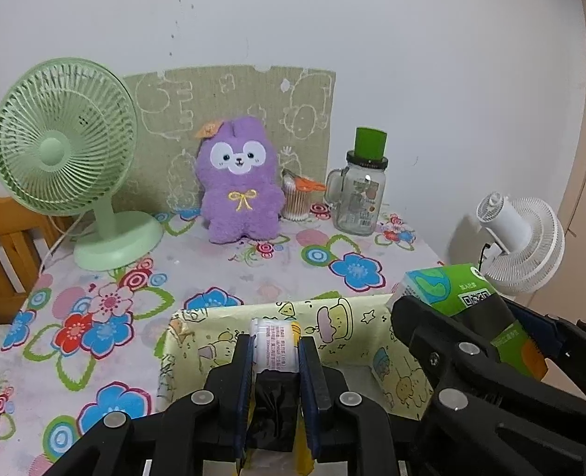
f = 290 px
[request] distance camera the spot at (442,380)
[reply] Around 6.1 centimetres.
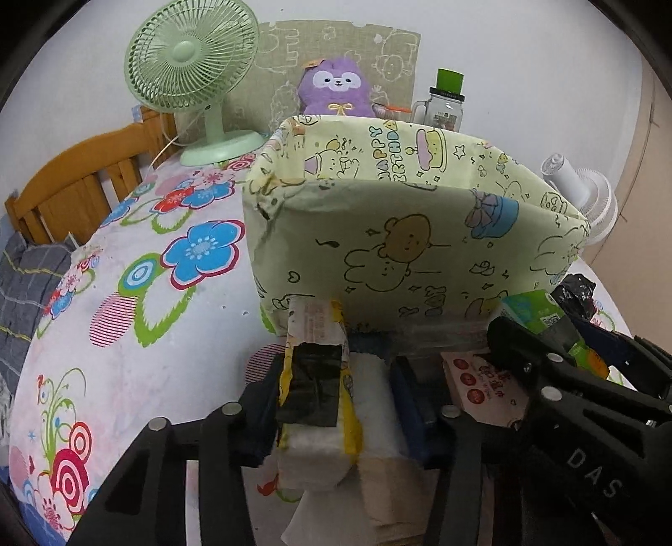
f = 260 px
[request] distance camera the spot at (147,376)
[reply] Around 12.6 centimetres.
